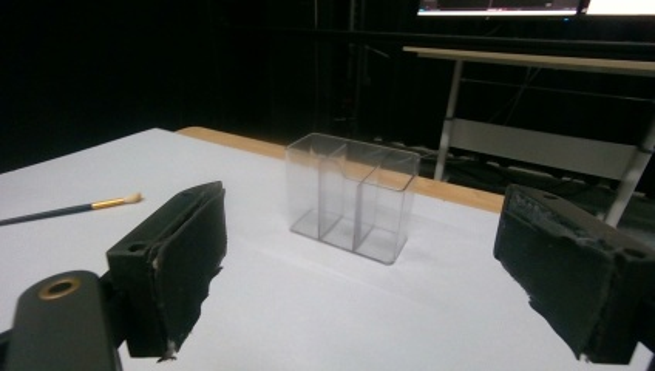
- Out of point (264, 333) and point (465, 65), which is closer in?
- Point (264, 333)
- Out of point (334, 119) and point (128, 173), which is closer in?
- Point (128, 173)
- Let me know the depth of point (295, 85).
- 1.58 metres
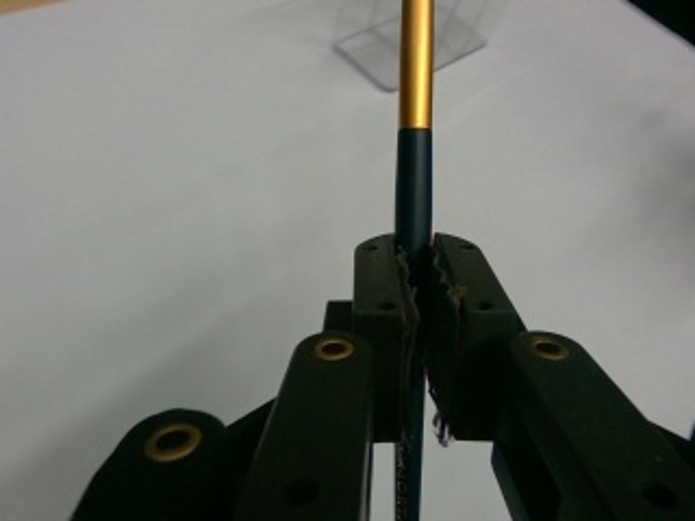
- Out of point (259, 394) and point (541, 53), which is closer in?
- Point (259, 394)
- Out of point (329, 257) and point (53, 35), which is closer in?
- Point (329, 257)
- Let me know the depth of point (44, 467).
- 0.17 metres
